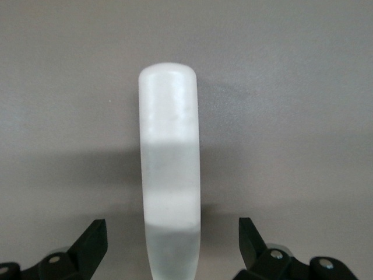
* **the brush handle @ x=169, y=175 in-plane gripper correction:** left: 0.1 cm and up: 4.0 cm
